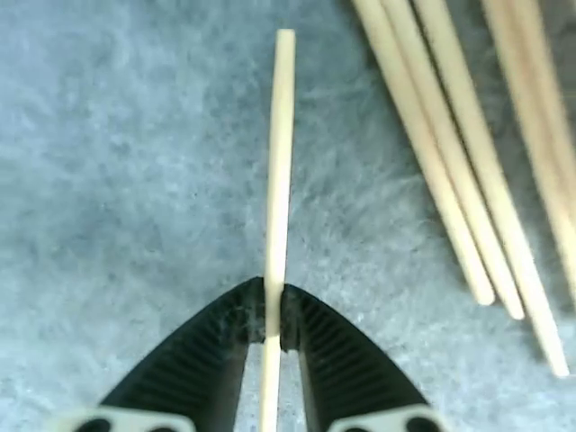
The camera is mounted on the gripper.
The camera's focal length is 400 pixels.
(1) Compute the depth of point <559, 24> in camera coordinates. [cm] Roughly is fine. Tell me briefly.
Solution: Measured from the camera, point <559, 24> is 10 cm away.
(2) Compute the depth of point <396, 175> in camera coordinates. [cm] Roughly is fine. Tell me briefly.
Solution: Measured from the camera, point <396, 175> is 12 cm away.
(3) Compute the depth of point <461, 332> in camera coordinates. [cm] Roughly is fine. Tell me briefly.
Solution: Measured from the camera, point <461, 332> is 14 cm away.
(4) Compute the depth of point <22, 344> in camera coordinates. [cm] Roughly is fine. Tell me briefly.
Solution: Measured from the camera, point <22, 344> is 14 cm away.
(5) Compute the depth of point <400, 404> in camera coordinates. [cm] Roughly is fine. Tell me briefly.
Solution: Measured from the camera, point <400, 404> is 8 cm away.
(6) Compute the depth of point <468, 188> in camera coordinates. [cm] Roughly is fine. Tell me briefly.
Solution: Measured from the camera, point <468, 188> is 11 cm away.
